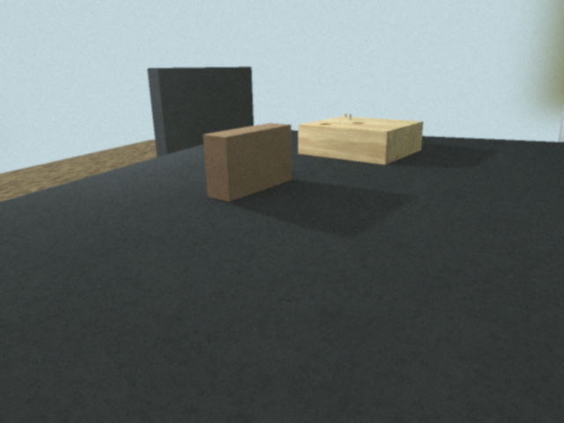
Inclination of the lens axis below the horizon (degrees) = 18 deg
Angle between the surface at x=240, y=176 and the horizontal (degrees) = 90 deg
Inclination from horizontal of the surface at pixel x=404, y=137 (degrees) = 90 deg
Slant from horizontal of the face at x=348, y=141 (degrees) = 90 deg
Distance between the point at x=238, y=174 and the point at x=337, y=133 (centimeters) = 29.3 centimeters
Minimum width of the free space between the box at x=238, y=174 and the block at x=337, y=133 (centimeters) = 17.6 centimeters
